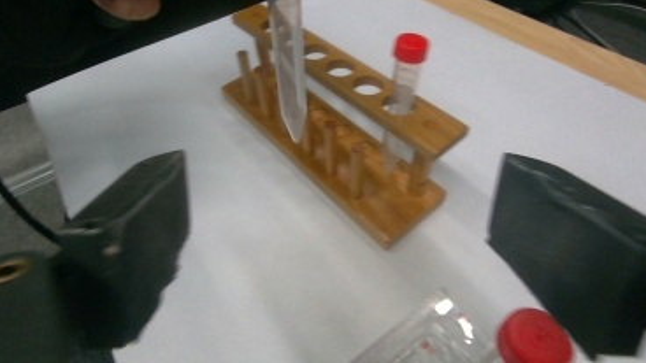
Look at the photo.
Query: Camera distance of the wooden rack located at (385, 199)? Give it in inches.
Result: 11.7 inches
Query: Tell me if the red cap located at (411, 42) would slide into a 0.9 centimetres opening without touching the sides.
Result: no
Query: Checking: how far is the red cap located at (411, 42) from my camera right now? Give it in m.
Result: 0.232 metres
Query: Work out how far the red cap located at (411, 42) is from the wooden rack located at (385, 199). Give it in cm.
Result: 12.3 centimetres
